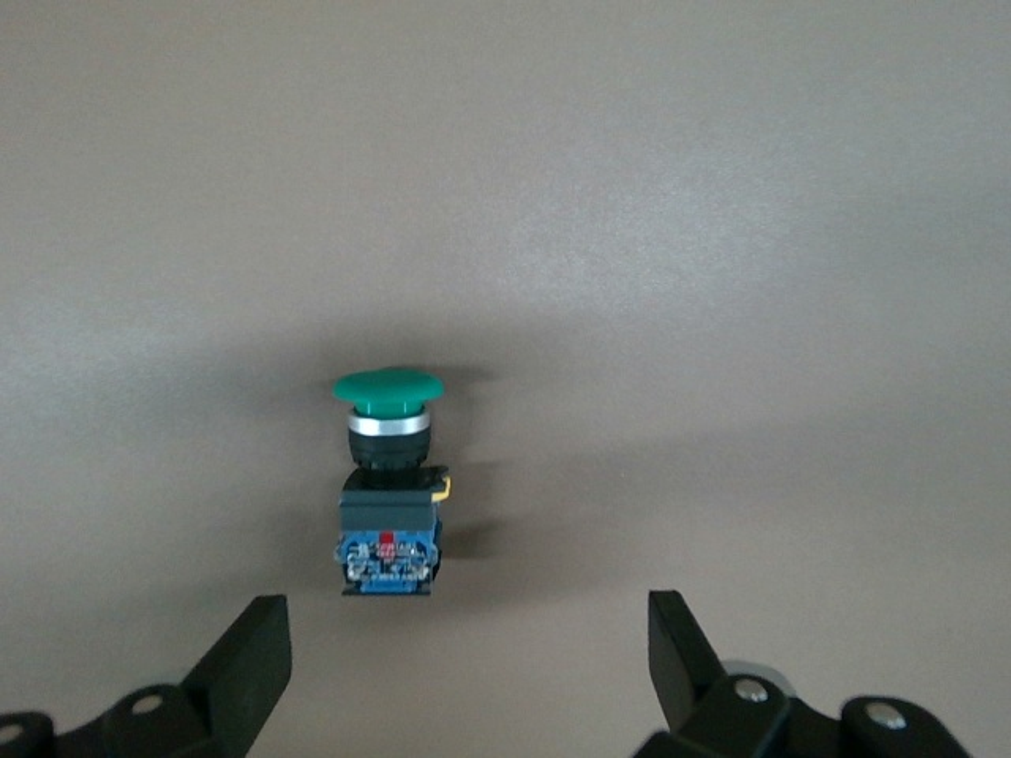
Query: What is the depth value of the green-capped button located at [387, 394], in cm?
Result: 22.1 centimetres.
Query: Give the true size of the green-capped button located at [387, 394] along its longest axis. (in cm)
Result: 3.9 centimetres.
